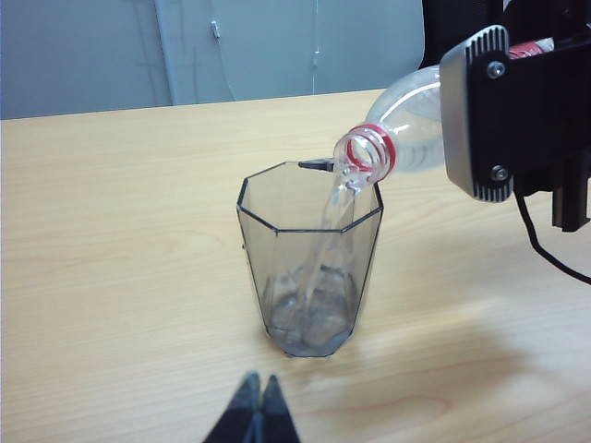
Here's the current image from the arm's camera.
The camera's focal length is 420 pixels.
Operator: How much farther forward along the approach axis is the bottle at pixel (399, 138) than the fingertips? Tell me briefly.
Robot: Something like 15.8 cm.
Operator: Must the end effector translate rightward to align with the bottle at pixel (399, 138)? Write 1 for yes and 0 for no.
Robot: 1
